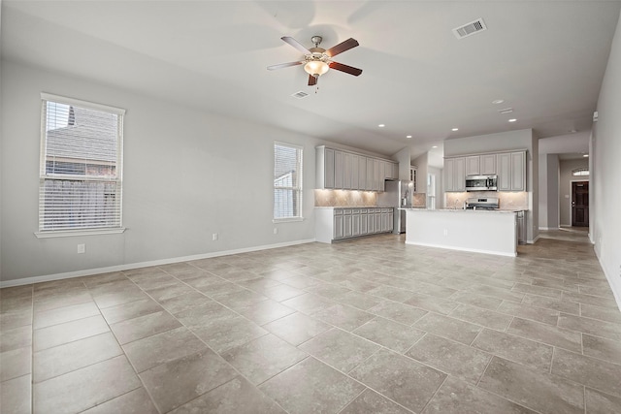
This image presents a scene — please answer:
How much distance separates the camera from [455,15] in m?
2.87

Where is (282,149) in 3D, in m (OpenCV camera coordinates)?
(-0.70, -1.46, 7.05)

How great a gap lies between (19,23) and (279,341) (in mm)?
4254

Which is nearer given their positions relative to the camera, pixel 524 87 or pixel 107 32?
pixel 107 32

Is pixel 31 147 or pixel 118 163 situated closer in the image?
pixel 31 147

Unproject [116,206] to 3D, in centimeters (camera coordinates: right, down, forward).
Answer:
(-313, -2, 449)

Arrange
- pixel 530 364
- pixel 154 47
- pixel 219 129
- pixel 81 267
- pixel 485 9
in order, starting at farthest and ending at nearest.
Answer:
1. pixel 219 129
2. pixel 81 267
3. pixel 154 47
4. pixel 485 9
5. pixel 530 364

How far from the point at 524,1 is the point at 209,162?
514 centimetres

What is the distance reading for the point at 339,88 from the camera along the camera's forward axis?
4.83 meters

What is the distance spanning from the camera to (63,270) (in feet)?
13.1

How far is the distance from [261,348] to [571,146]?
12453 millimetres

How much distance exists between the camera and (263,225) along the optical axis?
6.55 metres

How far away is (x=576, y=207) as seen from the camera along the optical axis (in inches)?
479

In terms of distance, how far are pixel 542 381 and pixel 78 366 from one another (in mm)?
3022

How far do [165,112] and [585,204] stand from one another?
16165mm

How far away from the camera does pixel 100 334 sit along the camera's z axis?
2.36 metres

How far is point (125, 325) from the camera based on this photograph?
2521 millimetres

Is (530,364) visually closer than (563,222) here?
Yes

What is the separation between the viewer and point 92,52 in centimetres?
350

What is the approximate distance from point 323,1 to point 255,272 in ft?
11.7

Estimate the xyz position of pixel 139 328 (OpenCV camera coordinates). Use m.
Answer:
(-1.52, 1.07, 2.46)

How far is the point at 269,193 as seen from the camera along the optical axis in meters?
6.68

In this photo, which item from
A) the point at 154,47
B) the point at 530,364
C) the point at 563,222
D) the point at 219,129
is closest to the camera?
the point at 530,364
